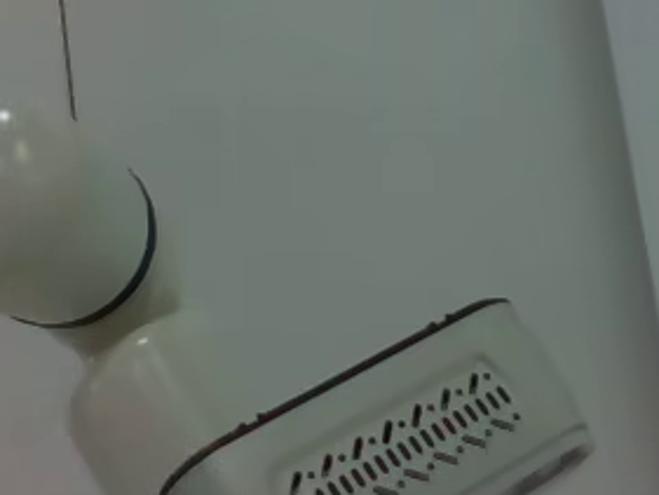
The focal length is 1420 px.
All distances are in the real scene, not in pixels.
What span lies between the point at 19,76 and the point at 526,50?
325 millimetres

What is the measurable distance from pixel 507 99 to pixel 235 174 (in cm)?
18.9

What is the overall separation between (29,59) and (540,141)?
0.328 metres

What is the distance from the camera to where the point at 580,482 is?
90.3 cm

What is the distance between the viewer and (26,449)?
81.6 cm

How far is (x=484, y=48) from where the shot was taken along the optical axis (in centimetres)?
92.2

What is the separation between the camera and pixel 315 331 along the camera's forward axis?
2.854ft

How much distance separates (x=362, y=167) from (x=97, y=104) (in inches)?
6.60

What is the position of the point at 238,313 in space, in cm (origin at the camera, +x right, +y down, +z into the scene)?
(-5.5, 4.0, 85.9)

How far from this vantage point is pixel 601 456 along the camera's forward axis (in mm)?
909

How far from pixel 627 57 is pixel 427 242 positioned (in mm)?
176

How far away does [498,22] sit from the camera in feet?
3.041

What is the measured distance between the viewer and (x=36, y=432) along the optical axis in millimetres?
818

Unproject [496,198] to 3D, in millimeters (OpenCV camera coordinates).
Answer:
(108, -32, 911)

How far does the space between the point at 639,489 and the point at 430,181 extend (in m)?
0.239

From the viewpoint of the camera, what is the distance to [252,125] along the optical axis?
0.878 metres

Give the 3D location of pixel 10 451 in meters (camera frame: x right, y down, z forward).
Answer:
(-0.179, 0.115, 0.814)

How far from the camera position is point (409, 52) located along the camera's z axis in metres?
0.909
